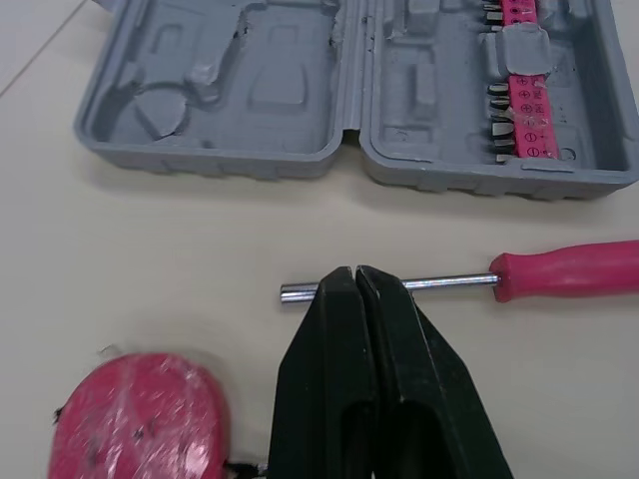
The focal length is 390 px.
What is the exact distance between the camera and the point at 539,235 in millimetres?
171

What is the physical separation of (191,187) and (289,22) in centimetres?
11.2

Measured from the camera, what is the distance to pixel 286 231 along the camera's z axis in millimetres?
174

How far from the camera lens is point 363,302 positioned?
79 millimetres

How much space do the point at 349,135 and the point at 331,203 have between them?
0.036m

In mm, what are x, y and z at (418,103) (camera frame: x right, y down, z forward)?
(46, -66, 186)

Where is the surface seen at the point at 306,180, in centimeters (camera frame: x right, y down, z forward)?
(-0.8, -2.8, 18.3)

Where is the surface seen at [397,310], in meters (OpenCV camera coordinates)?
(0.014, 0.013, 0.073)

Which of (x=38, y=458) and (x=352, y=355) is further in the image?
(x=38, y=458)

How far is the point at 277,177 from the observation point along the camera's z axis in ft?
0.594

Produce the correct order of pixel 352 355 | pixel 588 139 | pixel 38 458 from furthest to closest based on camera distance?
pixel 588 139 → pixel 38 458 → pixel 352 355

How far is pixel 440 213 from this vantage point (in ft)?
0.577

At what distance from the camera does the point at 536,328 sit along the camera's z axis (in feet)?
0.511

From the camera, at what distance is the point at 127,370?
136 millimetres

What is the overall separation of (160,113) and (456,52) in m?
0.154

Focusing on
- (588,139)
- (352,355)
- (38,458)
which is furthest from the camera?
(588,139)

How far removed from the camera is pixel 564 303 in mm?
159

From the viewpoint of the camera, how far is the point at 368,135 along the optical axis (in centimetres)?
17.2

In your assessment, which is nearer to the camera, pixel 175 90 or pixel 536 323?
pixel 536 323

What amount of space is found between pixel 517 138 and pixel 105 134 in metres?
0.192

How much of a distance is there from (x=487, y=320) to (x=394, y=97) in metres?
0.109

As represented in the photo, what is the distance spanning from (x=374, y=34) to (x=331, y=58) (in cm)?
2.5

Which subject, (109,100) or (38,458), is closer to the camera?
(38,458)
